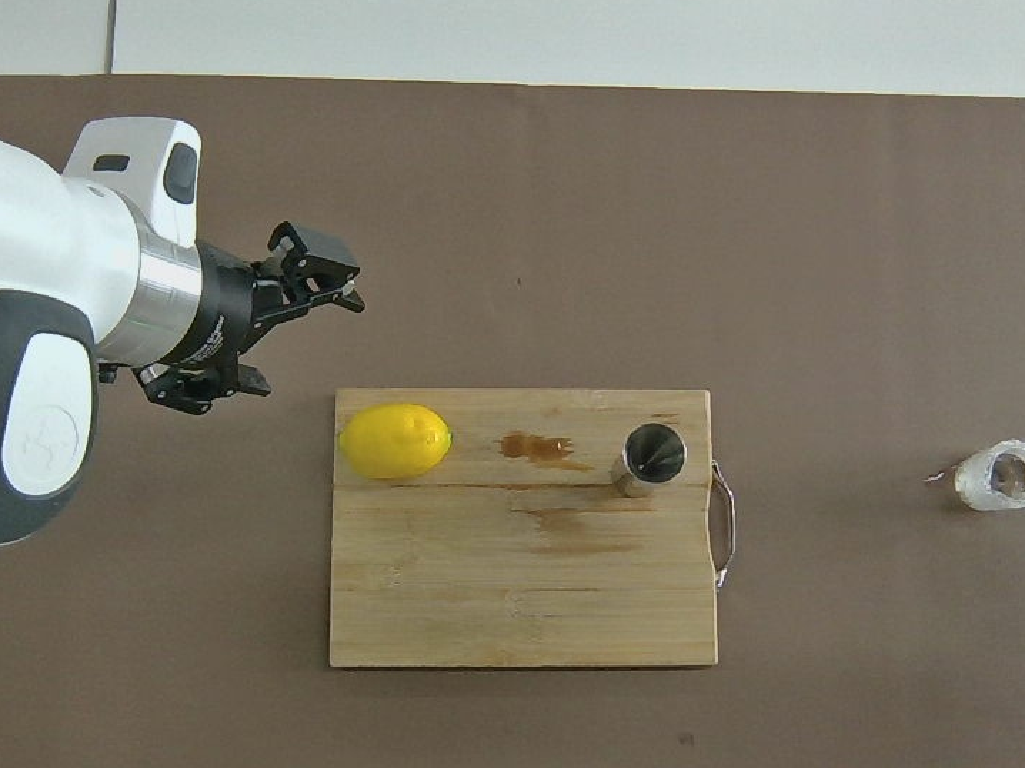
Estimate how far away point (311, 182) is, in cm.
92.2
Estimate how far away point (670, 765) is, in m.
0.849
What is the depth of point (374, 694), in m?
0.851
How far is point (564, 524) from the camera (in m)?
0.858
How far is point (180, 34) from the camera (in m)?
0.937
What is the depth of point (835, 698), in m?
0.856
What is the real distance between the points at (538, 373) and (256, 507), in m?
0.282
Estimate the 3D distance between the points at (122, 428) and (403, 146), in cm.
36.9
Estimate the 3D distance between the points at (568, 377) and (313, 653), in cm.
33.3
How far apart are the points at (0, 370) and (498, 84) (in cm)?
64.7
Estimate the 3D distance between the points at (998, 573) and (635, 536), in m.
0.326
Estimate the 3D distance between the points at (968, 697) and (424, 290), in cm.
60.4
